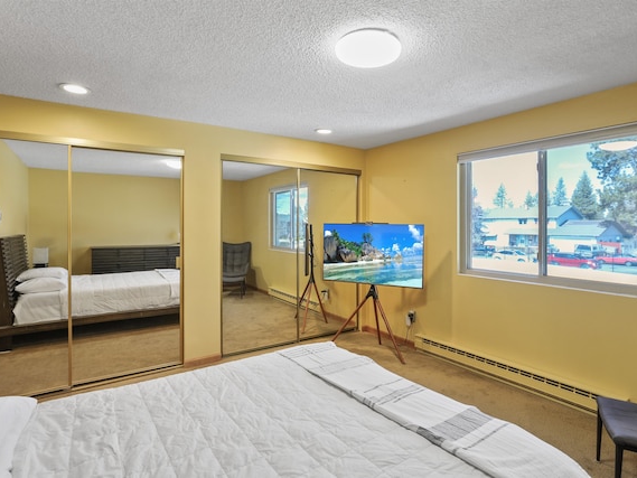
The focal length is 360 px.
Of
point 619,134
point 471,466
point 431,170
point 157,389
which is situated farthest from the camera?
point 431,170

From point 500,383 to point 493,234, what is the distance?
1401 millimetres

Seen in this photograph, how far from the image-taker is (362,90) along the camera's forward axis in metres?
2.75

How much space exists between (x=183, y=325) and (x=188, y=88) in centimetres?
221

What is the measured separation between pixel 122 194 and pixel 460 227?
336 cm

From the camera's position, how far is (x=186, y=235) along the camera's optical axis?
3.59 meters

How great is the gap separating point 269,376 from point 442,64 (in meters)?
2.19

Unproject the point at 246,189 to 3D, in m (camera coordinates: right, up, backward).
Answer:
(-0.80, 0.55, -4.01)

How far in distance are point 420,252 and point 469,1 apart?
8.16 feet

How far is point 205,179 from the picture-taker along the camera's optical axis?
3684 mm

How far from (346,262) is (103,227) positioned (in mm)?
2451

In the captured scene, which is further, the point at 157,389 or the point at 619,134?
the point at 619,134

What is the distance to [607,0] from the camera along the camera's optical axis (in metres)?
1.64

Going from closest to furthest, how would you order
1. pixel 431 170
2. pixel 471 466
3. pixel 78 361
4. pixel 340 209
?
pixel 471 466 < pixel 78 361 < pixel 431 170 < pixel 340 209

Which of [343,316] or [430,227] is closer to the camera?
[430,227]

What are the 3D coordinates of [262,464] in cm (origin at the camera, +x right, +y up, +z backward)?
(-20, -80, -127)

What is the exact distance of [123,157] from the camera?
332cm

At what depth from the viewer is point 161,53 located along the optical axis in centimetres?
216

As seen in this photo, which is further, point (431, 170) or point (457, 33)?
point (431, 170)

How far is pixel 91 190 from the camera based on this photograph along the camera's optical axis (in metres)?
3.19

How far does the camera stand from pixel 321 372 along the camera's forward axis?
2051mm

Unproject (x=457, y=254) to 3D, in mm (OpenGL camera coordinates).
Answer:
(1461, -165, -3783)

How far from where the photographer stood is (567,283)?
2995mm
